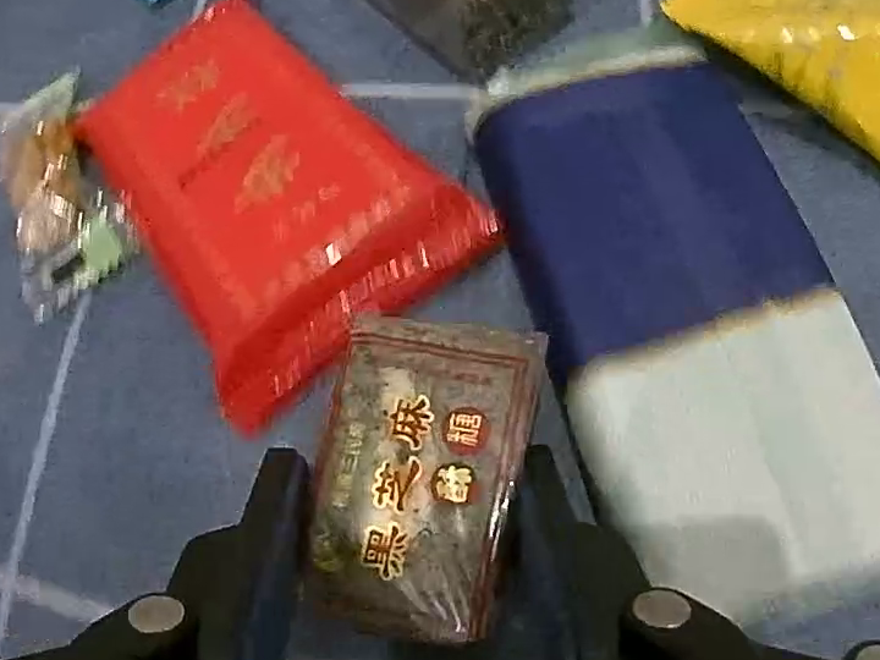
Seen from the camera, which is farther off, the yellow packet at [835, 17] or the small dark packet at [427, 430]? Answer: the yellow packet
How big is the small dark packet at [427, 430] along its longest side (centimetres)? Answer: 4.9 centimeters
How wide does the hand have to open to take the small dark packet at [427, 430] (centimetres)? Answer: 3.0 centimeters
what is distance of the red packet at [278, 210] to the camera
[centimetres] Answer: 14.5 centimeters
